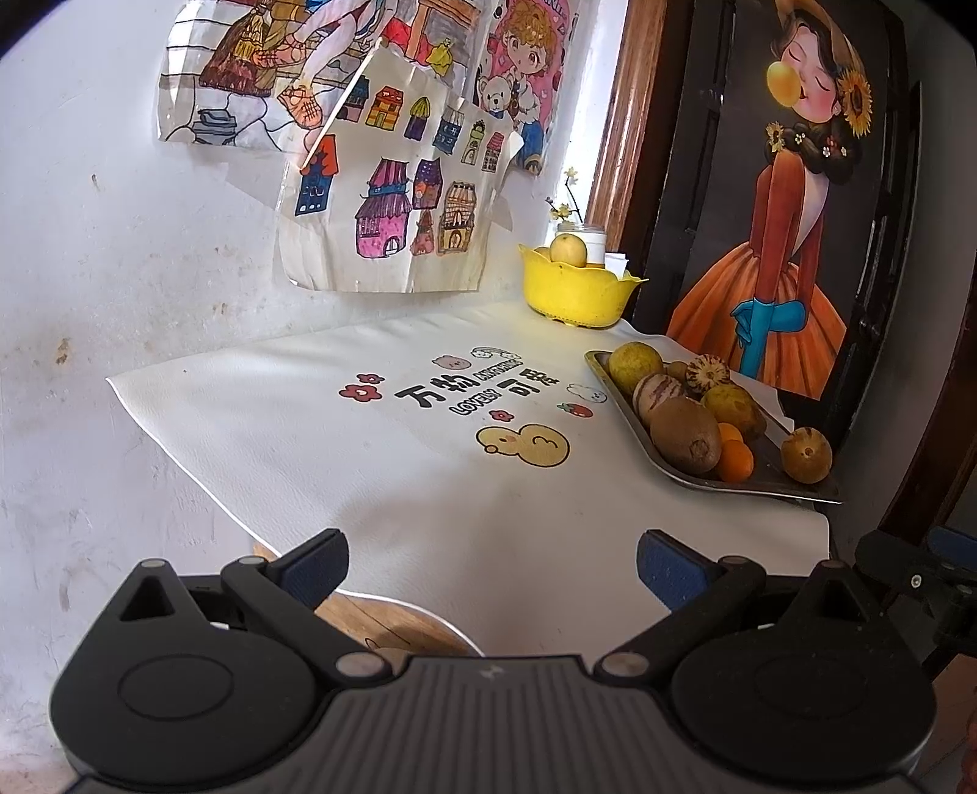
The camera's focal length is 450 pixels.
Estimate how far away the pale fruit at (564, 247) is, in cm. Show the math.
Real span ≈ 5.3 cm
Edges: (550, 244), (587, 253)
Span in pixels = √((587 − 550)² + (253 − 244)²) = 38 px
Distance = focal length × real span / span in pixels = 450 × 5.3 / 38 = 62.8 cm
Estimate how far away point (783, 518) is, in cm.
27.2
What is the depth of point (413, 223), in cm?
47.8
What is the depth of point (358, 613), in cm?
16.0
